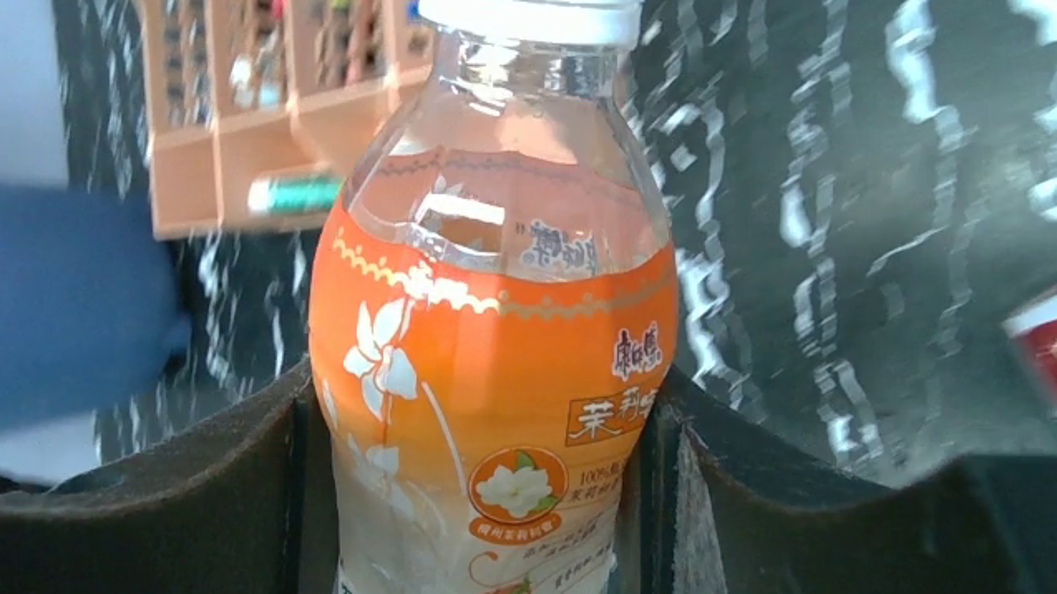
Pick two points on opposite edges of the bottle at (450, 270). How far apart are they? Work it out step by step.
Actual size ≈ 5.1 cm
Edge pixels: (314, 270), (674, 270)
Apparent size = 674 - 314 = 360 px
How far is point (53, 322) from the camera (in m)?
0.543
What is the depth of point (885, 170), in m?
0.312
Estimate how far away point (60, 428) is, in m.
0.786
